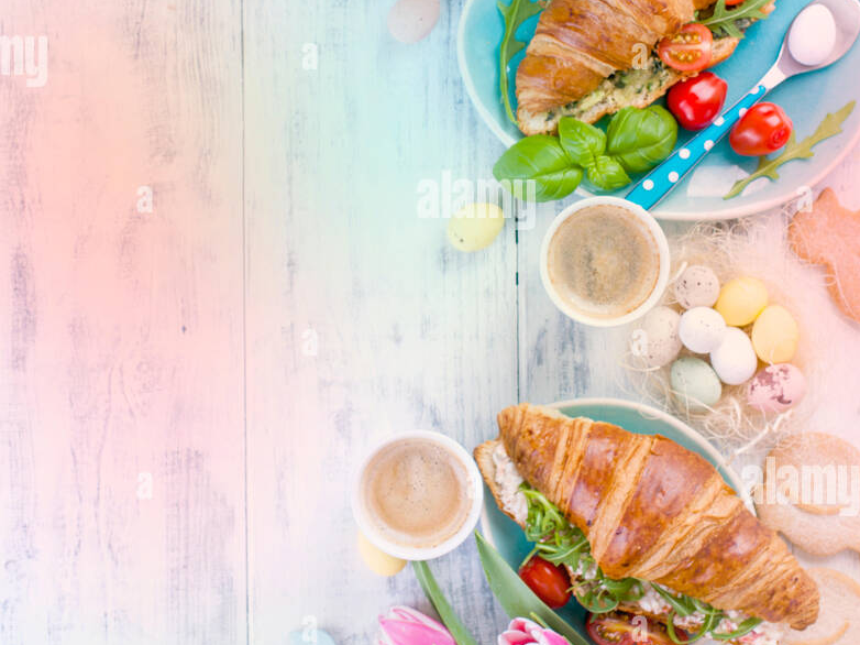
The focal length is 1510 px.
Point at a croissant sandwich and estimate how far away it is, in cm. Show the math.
Location: (643, 527)
Endpoints: (491, 443), (812, 623)
Apparent span = √((812 − 491)² + (623 − 443)²) = 368 px
Real span ≈ 17.4 cm
Depth = focal length × real span ÷ apparent span = 1510 × 17.4 ÷ 368 = 71.4 cm
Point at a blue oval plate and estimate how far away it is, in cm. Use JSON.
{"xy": [753, 48], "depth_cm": 75.4}
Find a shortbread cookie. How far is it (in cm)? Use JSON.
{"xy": [845, 631], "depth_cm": 76.3}
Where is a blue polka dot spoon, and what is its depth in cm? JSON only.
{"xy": [769, 82], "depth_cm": 74.4}
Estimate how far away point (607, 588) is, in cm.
73.3
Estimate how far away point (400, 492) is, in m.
0.748
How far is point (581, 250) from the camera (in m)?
0.743
